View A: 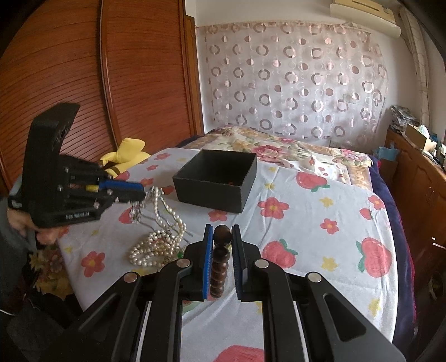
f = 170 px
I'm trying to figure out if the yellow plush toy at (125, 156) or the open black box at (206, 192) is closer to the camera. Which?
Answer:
The open black box
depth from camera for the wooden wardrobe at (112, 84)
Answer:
66.2cm
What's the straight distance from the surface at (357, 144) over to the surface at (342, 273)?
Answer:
207.1cm
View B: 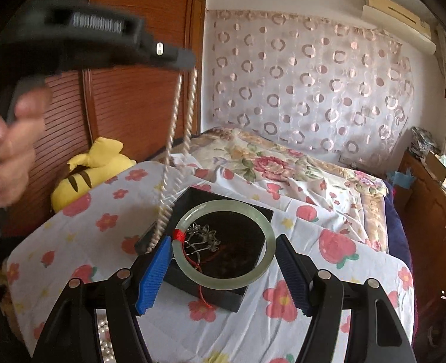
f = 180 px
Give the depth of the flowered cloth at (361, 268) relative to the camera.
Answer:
20.3cm
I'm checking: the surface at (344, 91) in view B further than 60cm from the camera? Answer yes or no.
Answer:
Yes
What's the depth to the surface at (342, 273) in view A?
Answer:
17.1cm
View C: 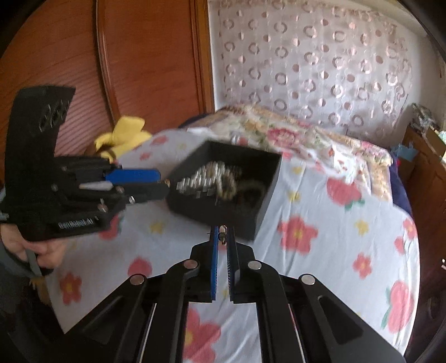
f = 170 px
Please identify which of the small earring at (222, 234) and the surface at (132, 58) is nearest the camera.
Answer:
The small earring at (222, 234)
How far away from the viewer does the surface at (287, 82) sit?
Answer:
154.6cm
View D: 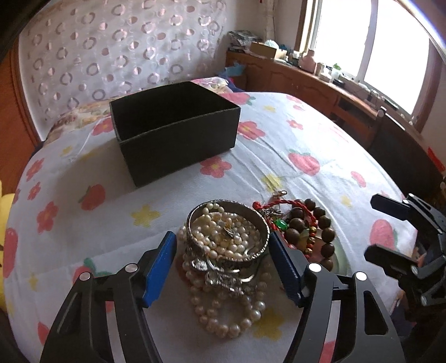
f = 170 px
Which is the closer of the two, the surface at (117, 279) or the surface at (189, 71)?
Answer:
The surface at (117, 279)
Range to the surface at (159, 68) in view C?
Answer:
79.3cm
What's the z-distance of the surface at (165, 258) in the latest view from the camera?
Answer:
9.4cm
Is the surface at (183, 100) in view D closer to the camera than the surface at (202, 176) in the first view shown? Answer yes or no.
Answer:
Yes
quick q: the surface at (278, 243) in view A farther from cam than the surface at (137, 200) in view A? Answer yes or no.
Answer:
Yes
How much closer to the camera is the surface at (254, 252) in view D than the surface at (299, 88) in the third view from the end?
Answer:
146.6cm
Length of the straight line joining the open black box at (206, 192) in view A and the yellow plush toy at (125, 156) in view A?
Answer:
61.4cm
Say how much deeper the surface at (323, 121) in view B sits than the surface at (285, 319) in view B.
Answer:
145.0cm
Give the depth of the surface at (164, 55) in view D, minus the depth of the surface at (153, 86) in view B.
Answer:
48.4cm
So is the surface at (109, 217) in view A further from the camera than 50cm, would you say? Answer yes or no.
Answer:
No
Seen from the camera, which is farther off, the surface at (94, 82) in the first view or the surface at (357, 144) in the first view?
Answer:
The surface at (357, 144) in the first view
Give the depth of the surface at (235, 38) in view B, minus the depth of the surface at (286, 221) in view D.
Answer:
142.8cm
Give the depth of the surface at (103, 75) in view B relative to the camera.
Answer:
60.4cm
